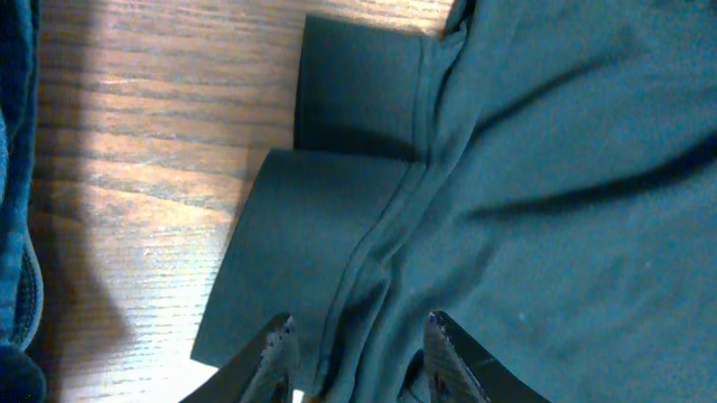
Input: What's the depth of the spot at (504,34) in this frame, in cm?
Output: 21.3 centimeters, roughly.
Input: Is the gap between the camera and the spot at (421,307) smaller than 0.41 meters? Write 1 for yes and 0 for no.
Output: 1
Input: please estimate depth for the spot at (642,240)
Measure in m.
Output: Looks like 0.233 meters.
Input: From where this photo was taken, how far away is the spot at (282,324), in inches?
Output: Maybe 3.3 inches.
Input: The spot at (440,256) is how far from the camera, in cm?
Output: I'd estimate 20.3 centimeters.
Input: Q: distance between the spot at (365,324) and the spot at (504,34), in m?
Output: Estimated: 0.184 meters.
